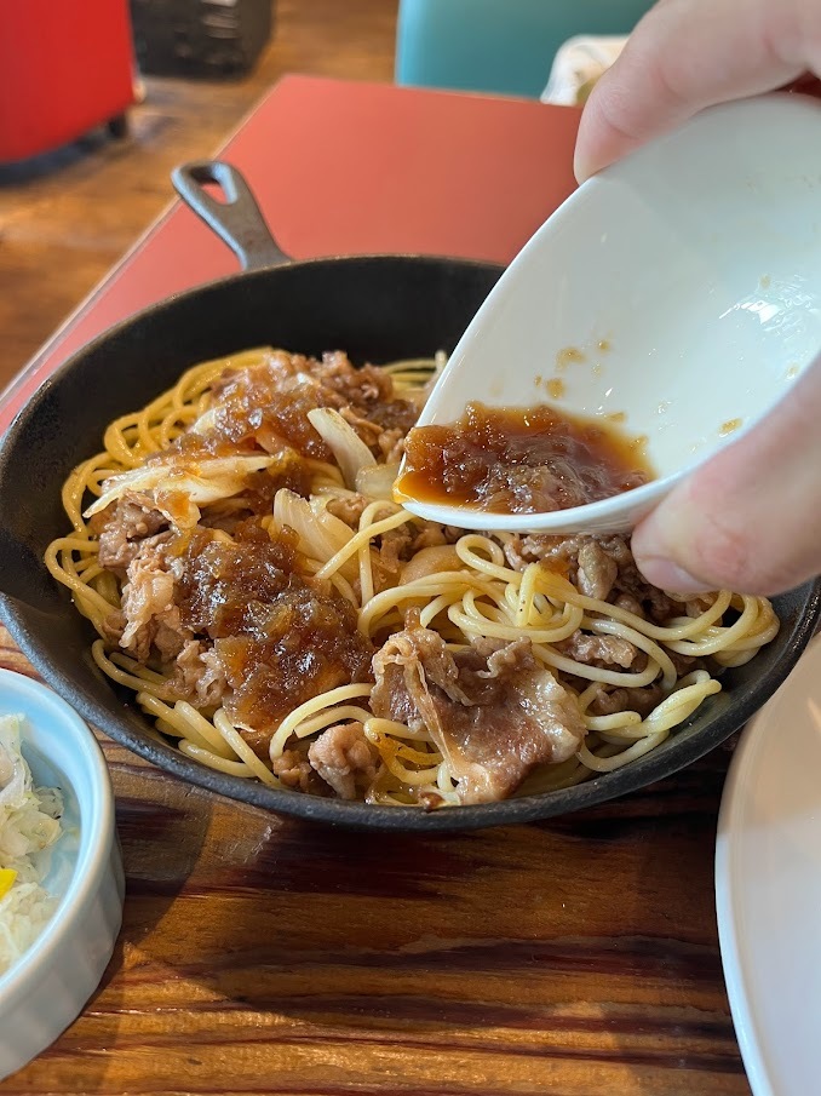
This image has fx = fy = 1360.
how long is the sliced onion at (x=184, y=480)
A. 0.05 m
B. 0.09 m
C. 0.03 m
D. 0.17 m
A
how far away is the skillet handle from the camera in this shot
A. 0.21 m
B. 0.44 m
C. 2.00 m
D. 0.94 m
B
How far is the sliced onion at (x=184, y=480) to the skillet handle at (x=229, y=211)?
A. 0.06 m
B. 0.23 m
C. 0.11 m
C
